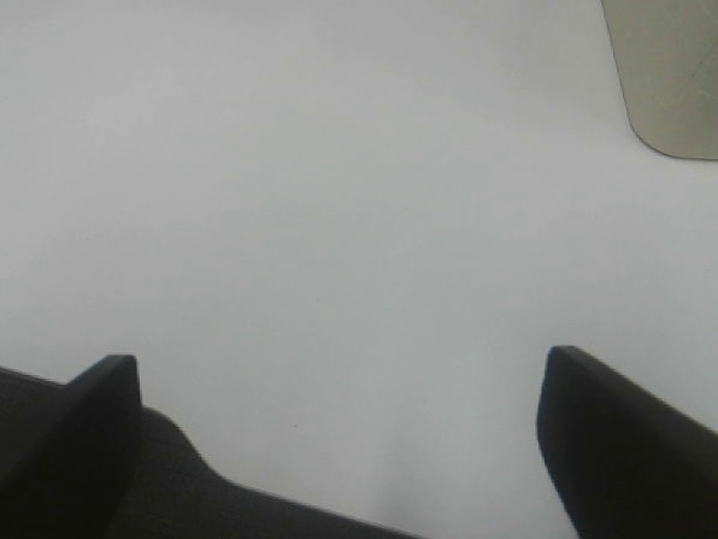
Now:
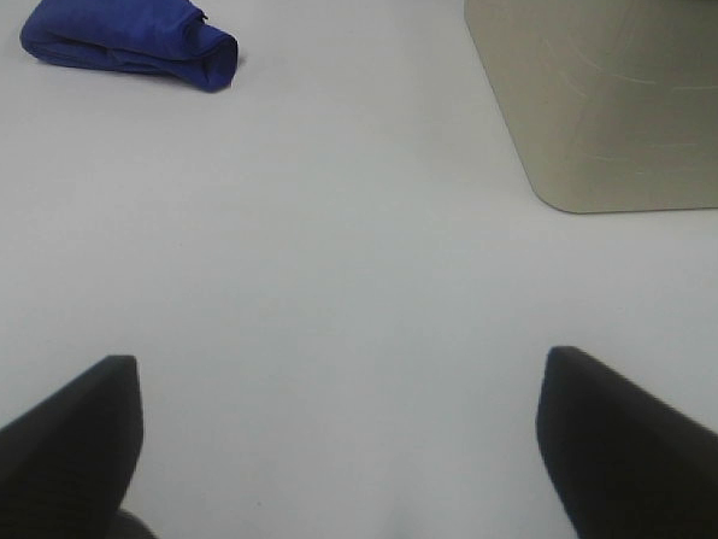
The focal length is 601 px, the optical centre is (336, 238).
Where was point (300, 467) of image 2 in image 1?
[339, 396]
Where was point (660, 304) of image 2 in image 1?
out of view
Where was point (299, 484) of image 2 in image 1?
[336, 413]
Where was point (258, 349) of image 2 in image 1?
[307, 270]
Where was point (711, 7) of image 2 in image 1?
out of view
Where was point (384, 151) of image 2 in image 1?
[467, 64]
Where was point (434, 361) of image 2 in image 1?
[492, 305]
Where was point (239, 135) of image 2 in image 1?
[307, 32]
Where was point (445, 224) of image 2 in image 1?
[524, 156]
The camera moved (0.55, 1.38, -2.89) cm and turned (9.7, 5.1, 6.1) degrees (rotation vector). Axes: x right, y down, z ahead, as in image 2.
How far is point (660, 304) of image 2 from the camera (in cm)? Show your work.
Match in image 1: out of view, so can't triangulate
Depth by eye ≈ 39.8 cm
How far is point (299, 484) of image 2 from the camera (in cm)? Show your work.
Match in image 1: (336, 413)
Lens distortion: small
With the camera's turn undone = (336, 413) rotated by (-9.7, -5.1, -6.1) degrees = (306, 533)
Parallax in y = 533 - 484 = 49 px
Pixels from centre = 533 - 238 = 295 px
Depth = (focal length * move down - pixels from centre * move ahead) / parallax = (601 * 1.38 - 295 * (-2.89)) / 49 = (829.38 - (-852.55)) / 49 = 1681.93 / 49 = 34.3 cm
